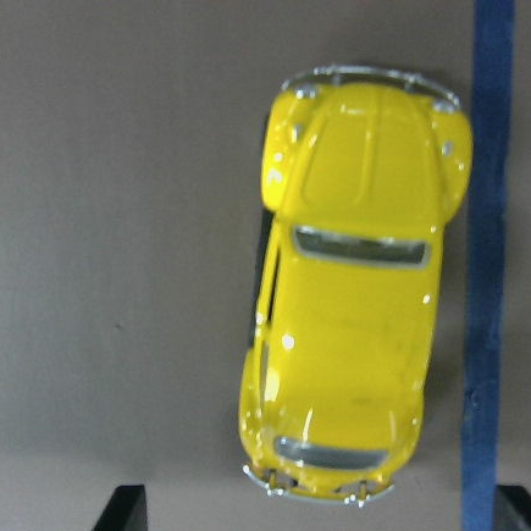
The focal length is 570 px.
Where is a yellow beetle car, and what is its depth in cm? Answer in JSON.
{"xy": [364, 176], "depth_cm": 12.2}
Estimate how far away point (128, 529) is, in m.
0.13
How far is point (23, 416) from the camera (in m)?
0.17
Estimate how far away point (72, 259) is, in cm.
15.9
